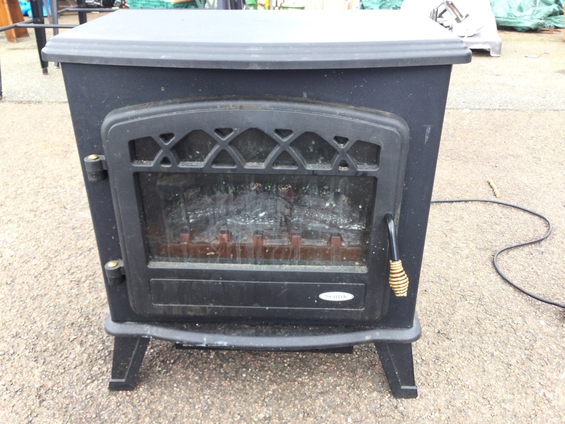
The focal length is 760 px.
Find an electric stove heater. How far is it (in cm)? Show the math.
Pixel: (260, 176)
Endpoints: (43, 54), (423, 244)
Apparent span = sqrt((423 - 43)^2 + (244 - 54)^2) = 425 px
Physical span ≈ 57.1 cm
Distance from the camera = focal length * physical span / apparent span = 760 * 57.1 / 425 = 102.1 cm
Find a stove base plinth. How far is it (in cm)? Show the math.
Pixel: (265, 340)
Endpoints: (107, 331), (409, 349)
Apparent span = sqrt((409 - 107)^2 + (349 - 331)^2) = 303 px
Physical span ≈ 44.5 cm
Distance from the camera = focal length * physical span / apparent span = 760 * 44.5 / 303 = 111.6 cm
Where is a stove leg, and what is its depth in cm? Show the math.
Pixel: (398, 368)
Endpoints: (389, 343), (408, 397)
Apparent span = sqrt((408 - 389)^2 + (397 - 343)^2) = 57 px
Physical span ≈ 8.6 cm
Distance from the camera = focal length * physical span / apparent span = 760 * 8.6 / 57 = 114.7 cm
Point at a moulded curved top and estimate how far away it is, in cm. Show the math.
Pixel: (259, 39)
Endpoints: (49, 43), (462, 43)
Apparent span = 462 - 49 = 413 px
Physical span ≈ 51.5 cm
Distance from the camera = focal length * physical span / apparent span = 760 * 51.5 / 413 = 94.8 cm
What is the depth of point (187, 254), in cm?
109.0
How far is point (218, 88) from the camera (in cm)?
96.9
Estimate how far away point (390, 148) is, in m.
0.976
